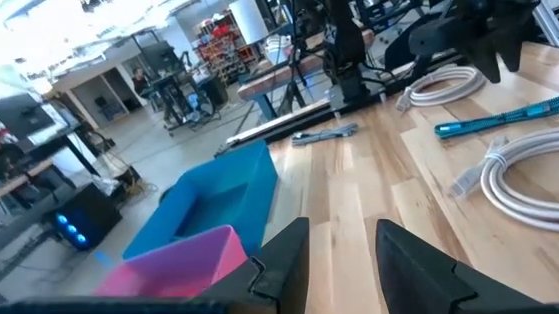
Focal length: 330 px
Can you see if the shallow pink plastic bin at 179,269 is left of the fingertips?
A: Yes
B: No
-> A
In gripper-forward terms, how far away is the shallow pink plastic bin at 179,269 from the tips?
A: 565 mm
B: 259 mm
-> B
